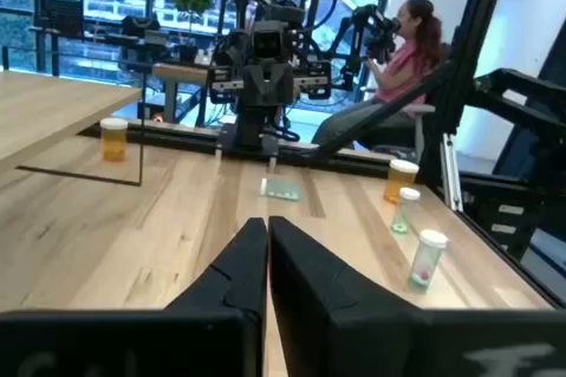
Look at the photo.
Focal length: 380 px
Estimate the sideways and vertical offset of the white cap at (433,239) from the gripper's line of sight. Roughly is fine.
Right by 203 millimetres; down by 154 millimetres
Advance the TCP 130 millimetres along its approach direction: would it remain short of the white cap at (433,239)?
Yes
